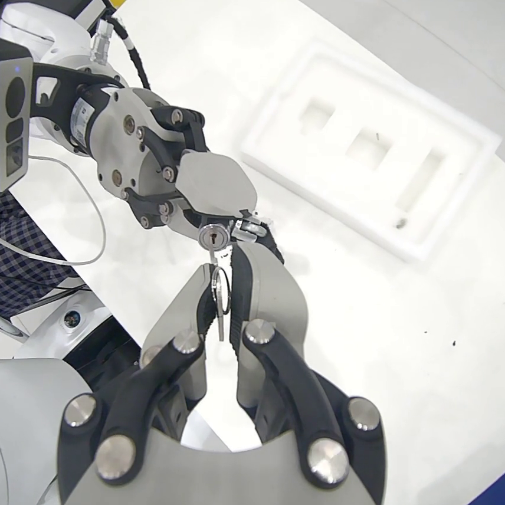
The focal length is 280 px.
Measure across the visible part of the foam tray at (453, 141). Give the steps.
Actual size ≈ 33.6 cm
Edge pixels: (273, 86), (460, 206)
Size in pixels = √((460 − 273)² + (206 − 86)²) = 222 px
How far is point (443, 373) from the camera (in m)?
0.398
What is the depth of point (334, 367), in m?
0.425
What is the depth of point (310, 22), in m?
0.443
